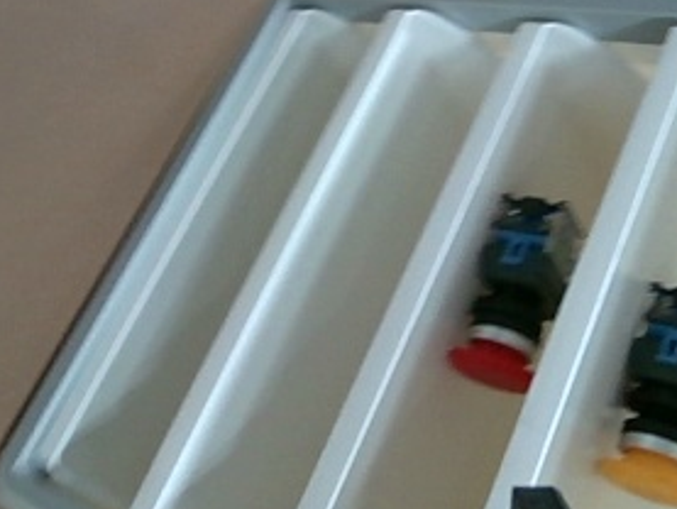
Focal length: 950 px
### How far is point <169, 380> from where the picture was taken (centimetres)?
approx. 42.3 centimetres

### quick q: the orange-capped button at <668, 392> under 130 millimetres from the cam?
no

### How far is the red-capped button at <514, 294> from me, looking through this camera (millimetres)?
approx. 390 millimetres

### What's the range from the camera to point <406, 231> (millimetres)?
approx. 430 millimetres

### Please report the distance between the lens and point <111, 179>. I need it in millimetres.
approx. 424 millimetres

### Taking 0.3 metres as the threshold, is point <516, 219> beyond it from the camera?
yes

